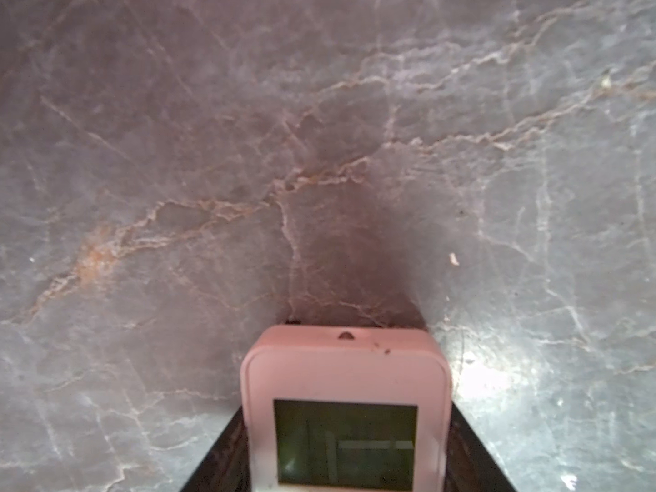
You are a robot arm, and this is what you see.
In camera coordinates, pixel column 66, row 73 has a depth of 8.8 centimetres.
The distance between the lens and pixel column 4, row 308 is 10.7 centimetres.
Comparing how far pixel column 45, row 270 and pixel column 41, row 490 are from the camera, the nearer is pixel column 45, row 270.
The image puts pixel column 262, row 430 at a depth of 8.0 centimetres.
